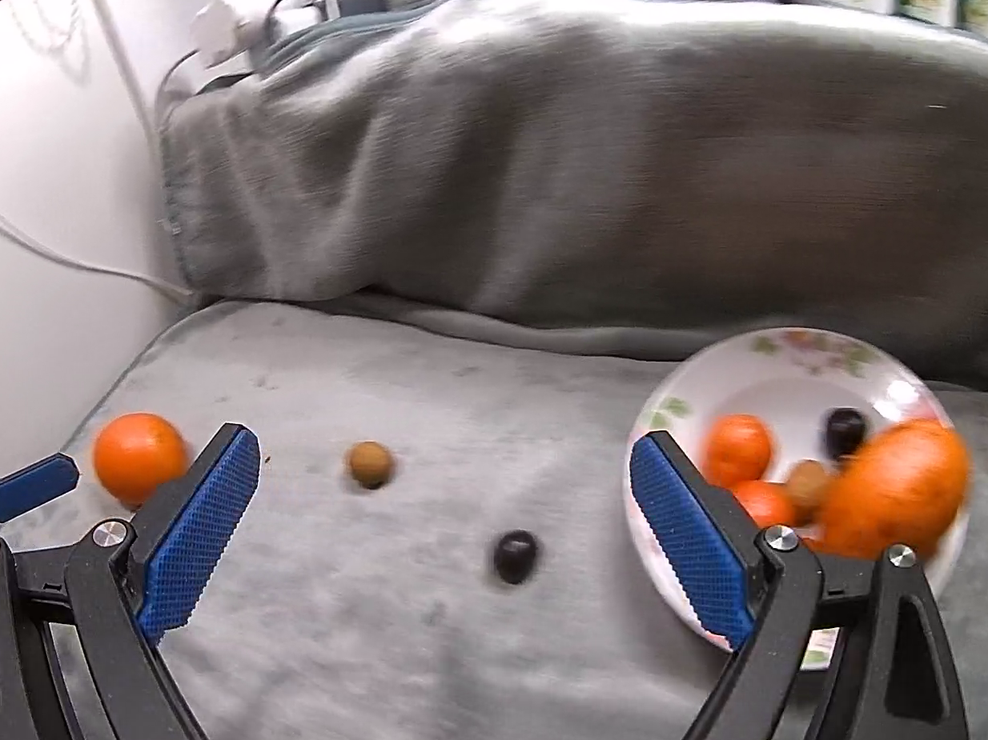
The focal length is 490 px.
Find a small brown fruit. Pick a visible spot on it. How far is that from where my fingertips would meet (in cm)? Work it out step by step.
Where the fingertips would meet: pixel (445, 433), depth ≈ 12.9 cm
Small brown fruit: pixel (371, 464), depth ≈ 25.4 cm
Ahead = object depth - fingertip depth = 25.4 - 12.9 = 12.5 cm
Right of the fingertips ≈ -3.9 cm
Down from the fingertips ≈ 5.4 cm
Distance = √(ahead² + right² + down²) = √(12.5² + (-3.9)² + 5.4²) = 14.2 cm
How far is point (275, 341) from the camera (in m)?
0.393
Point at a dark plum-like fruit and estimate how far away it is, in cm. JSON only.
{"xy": [513, 555], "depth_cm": 19.3}
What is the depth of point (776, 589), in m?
0.054
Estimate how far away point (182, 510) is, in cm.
7.6
